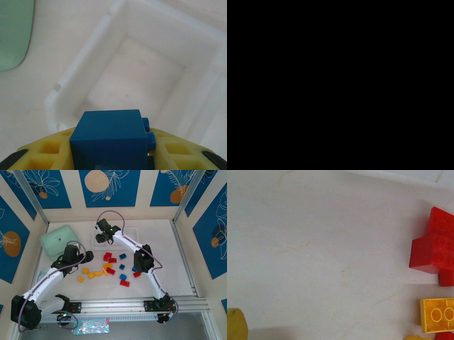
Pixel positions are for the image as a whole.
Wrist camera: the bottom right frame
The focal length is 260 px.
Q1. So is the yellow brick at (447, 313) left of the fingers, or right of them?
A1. Right

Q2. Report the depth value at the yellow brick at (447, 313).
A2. About 10.1 inches

